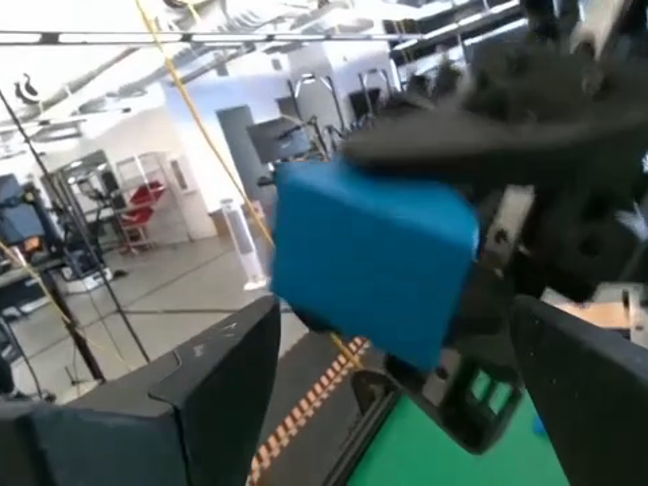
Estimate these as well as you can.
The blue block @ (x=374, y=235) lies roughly 3.7 cm from the fingertips.
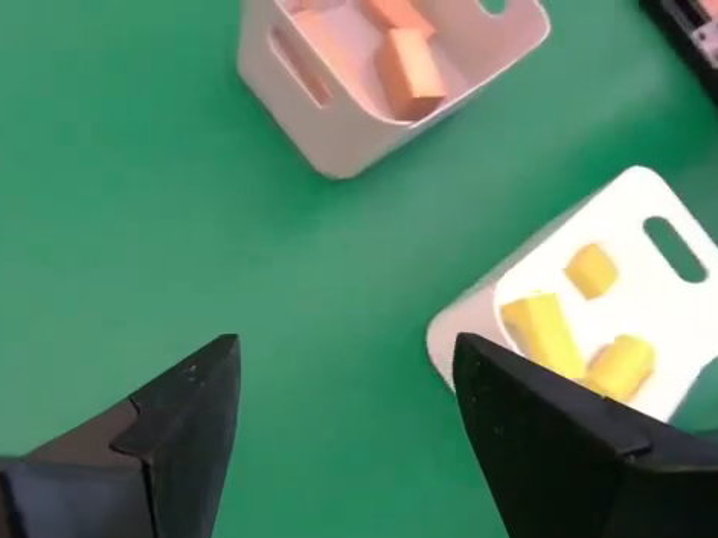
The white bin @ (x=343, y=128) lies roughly 21.3 cm from the fingertips.
